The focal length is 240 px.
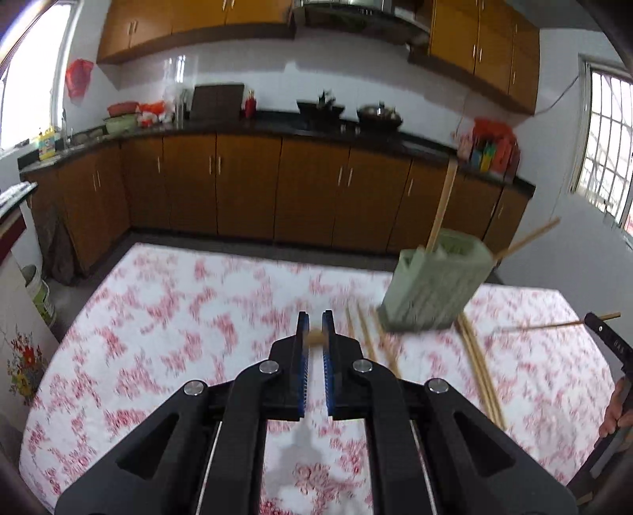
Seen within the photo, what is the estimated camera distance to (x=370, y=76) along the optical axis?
1449 millimetres

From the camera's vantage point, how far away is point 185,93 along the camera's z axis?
1417 mm

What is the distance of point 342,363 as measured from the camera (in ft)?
0.28

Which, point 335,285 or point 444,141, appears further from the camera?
point 444,141

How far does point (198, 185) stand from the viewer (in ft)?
4.41

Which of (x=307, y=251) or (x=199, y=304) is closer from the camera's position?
(x=199, y=304)

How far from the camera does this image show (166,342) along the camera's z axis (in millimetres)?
257

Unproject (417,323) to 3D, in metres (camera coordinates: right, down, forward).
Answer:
(0.152, 0.098, 0.332)

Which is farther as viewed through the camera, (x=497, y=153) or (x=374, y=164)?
(x=497, y=153)

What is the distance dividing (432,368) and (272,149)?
4.239 feet

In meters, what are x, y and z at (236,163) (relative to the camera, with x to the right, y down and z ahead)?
(-0.458, -0.542, 1.284)

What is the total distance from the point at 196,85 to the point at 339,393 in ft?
6.96

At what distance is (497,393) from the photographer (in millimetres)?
245

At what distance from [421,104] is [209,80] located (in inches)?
67.18

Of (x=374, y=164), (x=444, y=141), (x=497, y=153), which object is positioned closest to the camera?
(x=374, y=164)

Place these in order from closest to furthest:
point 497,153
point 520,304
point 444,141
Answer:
point 520,304 < point 497,153 < point 444,141

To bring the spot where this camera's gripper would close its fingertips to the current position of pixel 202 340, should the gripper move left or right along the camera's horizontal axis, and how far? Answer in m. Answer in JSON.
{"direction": "left", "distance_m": 0.145}

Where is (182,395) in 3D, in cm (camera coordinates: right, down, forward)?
(-4.3, 4.4, 6.0)

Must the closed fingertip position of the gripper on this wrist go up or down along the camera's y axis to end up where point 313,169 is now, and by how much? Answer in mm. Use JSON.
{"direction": "up", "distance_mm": 536}

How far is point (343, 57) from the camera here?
136.9 centimetres

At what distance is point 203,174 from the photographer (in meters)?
1.30

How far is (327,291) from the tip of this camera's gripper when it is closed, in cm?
26.2

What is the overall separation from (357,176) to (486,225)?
109.8 cm

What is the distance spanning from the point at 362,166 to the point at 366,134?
29.2 cm

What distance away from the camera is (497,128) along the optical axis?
1436 mm

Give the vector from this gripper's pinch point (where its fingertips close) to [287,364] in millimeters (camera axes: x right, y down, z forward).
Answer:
(-10, 4, -47)

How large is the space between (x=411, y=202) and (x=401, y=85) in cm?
99.4
